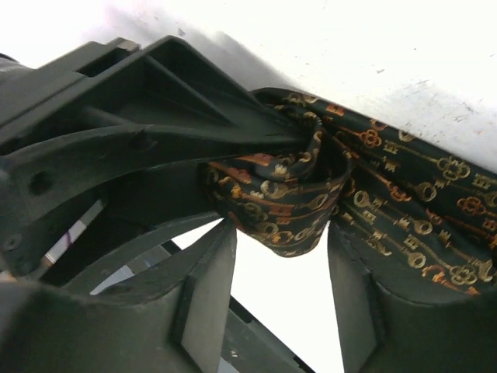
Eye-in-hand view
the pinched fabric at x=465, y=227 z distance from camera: 140 mm
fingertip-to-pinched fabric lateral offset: Right by 77 mm
